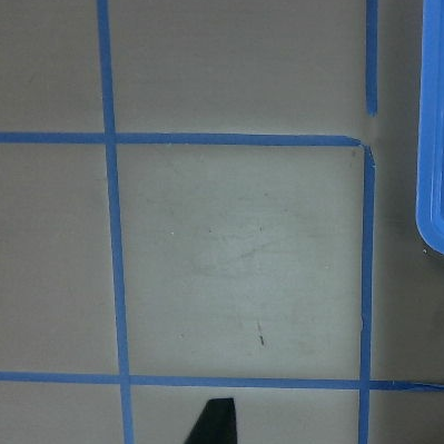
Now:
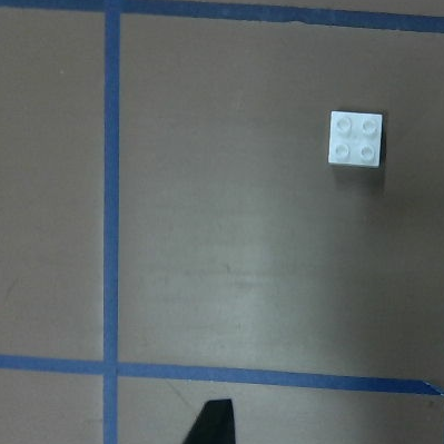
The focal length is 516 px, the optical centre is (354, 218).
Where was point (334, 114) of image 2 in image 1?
out of view
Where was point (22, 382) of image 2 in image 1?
[45, 154]
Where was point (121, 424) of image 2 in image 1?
[122, 182]
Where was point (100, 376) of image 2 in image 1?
[103, 146]
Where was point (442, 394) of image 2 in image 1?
[360, 145]
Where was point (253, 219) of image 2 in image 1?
[210, 15]
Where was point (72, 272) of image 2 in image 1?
[77, 64]
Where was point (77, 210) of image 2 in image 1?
[77, 15]
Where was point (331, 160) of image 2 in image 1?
out of view
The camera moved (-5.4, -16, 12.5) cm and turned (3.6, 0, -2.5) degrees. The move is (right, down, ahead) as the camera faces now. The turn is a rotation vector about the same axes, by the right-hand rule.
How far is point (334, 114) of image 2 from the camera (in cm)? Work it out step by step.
Same point in image 1: out of view, so can't triangulate
Estimated depth ≈ 33.5 cm
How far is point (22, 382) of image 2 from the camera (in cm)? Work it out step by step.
Same point in image 1: (45, 154)
Lens distortion: small
Corrected for the turn = (45, 154) rotated by (-3.6, 0, 2.5) degrees = (49, 173)
Disparity in y = 173 - 382 = -209 px
Pixels from centre = 173 - 218 = -45 px
Depth = (focal length × move down - pixels from centre × move ahead) / disparity = (516 × (-16) - (-45) × 12.5) / (-209) = (-8256 - (-562.5)) / (-209) = -7693.5 / (-209) = 36.8 cm
